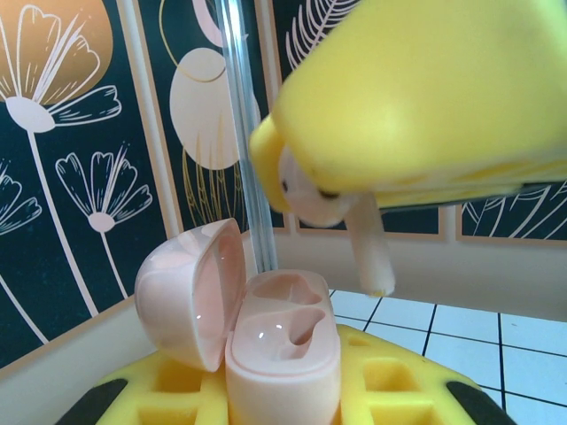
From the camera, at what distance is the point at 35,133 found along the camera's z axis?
1.495 feet

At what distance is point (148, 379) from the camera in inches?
2.48

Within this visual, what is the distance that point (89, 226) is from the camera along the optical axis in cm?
52.0

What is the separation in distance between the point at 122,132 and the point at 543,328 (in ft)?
2.419

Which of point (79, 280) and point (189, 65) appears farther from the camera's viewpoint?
point (189, 65)

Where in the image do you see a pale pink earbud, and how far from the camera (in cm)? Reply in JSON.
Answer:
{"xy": [368, 252], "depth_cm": 6.2}

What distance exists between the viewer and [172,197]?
65.7 cm

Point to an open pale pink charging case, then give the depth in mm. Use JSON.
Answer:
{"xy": [282, 354], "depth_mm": 62}

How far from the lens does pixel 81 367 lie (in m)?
0.511

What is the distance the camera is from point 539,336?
52.6 cm

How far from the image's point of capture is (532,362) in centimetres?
47.9

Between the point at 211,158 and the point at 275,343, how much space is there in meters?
0.714

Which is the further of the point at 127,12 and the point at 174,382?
the point at 127,12

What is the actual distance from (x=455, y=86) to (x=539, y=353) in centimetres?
60.8

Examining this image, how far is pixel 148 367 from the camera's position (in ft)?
0.219

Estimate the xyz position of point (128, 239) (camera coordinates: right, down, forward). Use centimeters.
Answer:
(-25.4, 4.1, 57.6)

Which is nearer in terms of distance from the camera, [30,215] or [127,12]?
[30,215]

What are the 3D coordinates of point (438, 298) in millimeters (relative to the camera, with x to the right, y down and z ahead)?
(323, 174, 719)

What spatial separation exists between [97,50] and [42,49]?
8.2 cm
